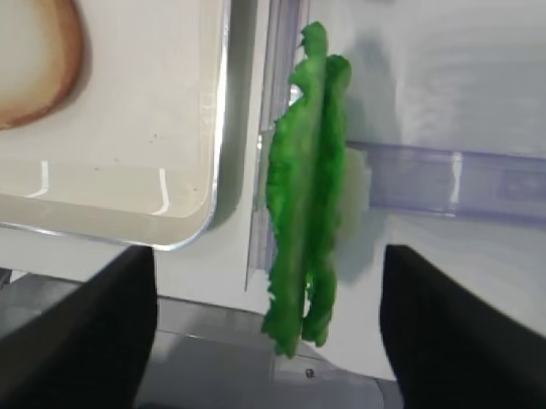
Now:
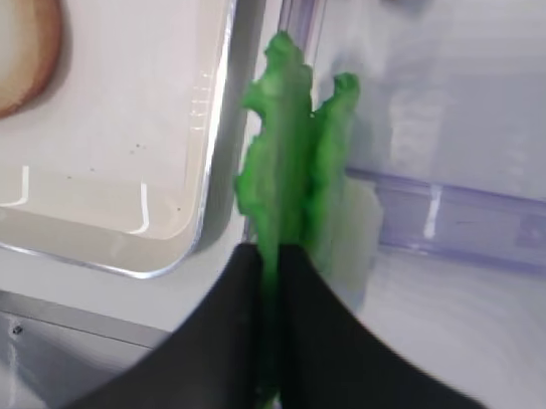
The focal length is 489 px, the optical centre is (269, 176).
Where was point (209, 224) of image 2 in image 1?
[223, 199]
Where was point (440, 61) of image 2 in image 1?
[415, 39]
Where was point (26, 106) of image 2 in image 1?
[56, 107]
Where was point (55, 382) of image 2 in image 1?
hidden
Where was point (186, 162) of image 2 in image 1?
[198, 147]
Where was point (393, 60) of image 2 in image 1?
[374, 42]
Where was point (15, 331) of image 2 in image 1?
hidden
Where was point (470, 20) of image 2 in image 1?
[438, 1]
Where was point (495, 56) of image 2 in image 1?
[463, 31]
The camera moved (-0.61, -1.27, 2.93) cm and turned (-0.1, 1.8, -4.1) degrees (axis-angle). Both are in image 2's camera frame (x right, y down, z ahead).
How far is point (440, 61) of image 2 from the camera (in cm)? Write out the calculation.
Match in image 1: (415, 39)
Lens distortion: small
Corrected for the turn = (415, 39) rotated by (0.1, -1.8, 4.1) degrees = (408, 49)
Disparity in x = 408 - 440 = -32 px
Pixels from centre = 408 - 269 = 139 px
Depth = (focal length * move right - pixels from centre * move ahead) / disparity = (489 * (-0.61) - 139 * 2.93) / (-32) = (-298.29 - 407.27) / (-32) = -705.56 / (-32) = 22.0 cm
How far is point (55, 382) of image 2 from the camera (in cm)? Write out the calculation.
Match in image 1: hidden, so can't triangulate
Depth: about 54.9 cm
